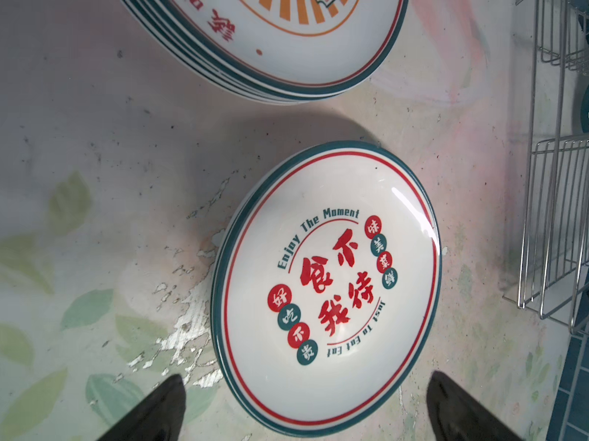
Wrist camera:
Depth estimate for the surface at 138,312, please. around 5.9 in
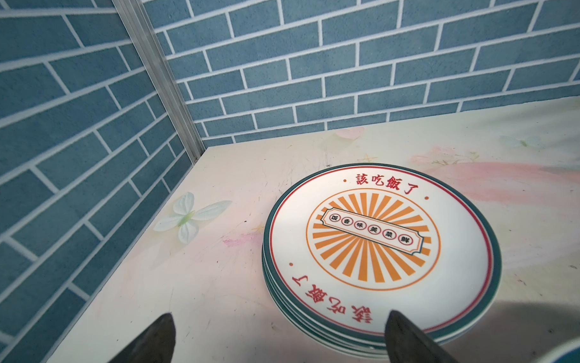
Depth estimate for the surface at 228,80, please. around 17.7 in
